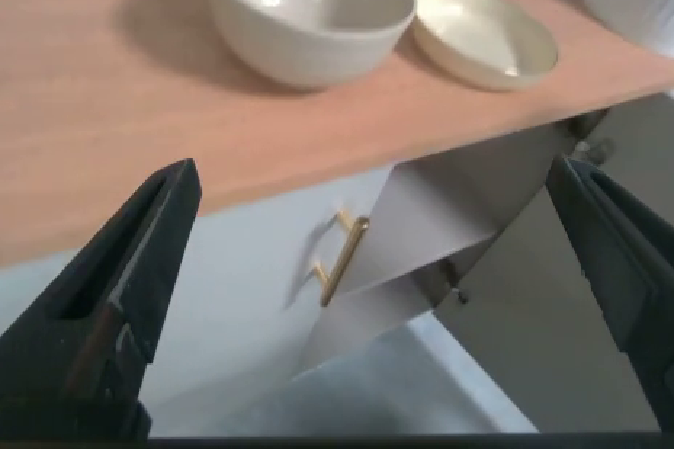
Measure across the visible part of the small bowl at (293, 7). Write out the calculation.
Real span ≈ 13.5 cm
Endpoints: (212, 7), (414, 7)
Span in the image = 414 - 212 = 202 px
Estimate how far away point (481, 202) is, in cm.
83.2
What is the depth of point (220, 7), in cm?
28.2
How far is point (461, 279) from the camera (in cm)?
90.7
